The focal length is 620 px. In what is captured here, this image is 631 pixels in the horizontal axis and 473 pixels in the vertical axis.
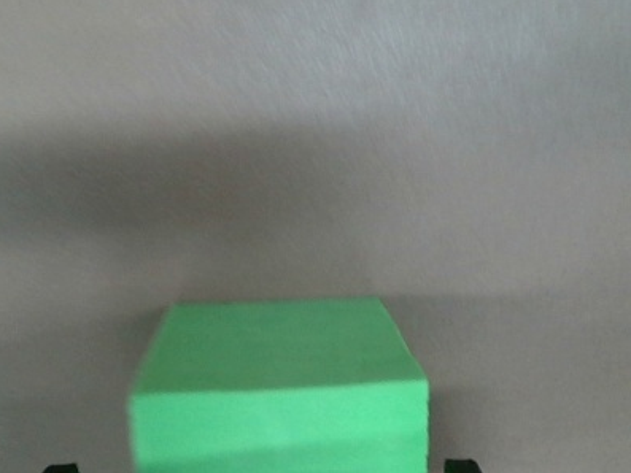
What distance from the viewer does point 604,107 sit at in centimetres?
17.0

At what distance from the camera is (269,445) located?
0.118 meters

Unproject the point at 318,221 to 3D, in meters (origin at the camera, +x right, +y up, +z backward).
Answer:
(0.001, 0.004, -0.171)

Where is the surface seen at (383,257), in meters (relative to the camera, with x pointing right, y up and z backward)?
(0.019, -0.006, -0.174)

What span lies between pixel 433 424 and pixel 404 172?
0.254 ft

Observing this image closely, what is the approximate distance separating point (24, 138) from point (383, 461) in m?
0.120

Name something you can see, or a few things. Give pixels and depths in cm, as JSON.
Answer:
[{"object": "green block", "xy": [277, 464], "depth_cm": 11.9}]

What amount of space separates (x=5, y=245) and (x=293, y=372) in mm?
93

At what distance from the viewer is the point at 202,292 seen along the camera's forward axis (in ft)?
0.565

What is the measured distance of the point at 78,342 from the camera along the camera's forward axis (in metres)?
0.172

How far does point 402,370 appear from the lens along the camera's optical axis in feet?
0.409

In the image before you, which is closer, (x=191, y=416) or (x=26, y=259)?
(x=191, y=416)

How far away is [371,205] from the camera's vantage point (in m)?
0.171

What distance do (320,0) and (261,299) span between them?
0.081m

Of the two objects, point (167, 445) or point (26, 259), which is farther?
point (26, 259)

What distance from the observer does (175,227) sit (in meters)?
0.168

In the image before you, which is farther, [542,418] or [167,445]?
[542,418]

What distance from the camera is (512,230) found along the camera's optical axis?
17.5cm
